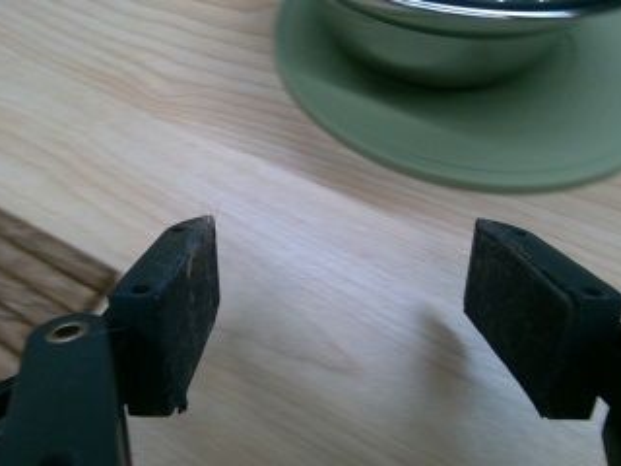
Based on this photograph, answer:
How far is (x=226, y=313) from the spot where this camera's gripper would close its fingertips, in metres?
0.03

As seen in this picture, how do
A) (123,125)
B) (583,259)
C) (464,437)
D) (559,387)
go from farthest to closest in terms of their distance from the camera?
(123,125), (583,259), (464,437), (559,387)

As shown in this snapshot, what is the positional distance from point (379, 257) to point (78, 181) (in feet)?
0.33

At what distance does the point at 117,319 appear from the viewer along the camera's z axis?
66 millimetres

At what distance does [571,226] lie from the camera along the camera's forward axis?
131 millimetres

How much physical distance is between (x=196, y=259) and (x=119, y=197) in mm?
66

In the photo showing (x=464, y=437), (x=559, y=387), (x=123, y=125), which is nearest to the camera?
(x=559, y=387)

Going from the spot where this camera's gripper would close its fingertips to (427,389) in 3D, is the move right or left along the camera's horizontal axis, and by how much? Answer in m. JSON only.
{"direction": "right", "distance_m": 0.021}

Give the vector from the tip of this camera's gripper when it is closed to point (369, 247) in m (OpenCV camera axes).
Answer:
(0.010, -0.004, 0.014)

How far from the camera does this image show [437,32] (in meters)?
0.12

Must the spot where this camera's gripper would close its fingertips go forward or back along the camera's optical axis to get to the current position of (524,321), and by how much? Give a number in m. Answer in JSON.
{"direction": "back", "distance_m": 0.035}

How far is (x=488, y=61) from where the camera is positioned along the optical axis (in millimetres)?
135

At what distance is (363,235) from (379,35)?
0.211ft

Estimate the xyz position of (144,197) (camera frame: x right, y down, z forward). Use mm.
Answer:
(-53, -12, 135)

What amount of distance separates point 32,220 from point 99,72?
7.0 centimetres

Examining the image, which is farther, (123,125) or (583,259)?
(123,125)

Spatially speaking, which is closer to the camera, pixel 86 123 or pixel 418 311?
pixel 418 311

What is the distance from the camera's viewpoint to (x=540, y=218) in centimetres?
13.3

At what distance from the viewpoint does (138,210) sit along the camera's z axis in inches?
5.19

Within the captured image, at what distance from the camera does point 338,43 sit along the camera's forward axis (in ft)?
0.54

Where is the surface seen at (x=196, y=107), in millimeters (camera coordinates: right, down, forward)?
(-42, -47, 156)

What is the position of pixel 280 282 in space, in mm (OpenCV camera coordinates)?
(-9, 14, 120)

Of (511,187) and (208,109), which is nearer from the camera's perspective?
(511,187)

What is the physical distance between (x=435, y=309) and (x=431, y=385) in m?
0.02

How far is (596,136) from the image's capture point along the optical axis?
5.74 inches

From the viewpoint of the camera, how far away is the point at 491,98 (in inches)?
6.04
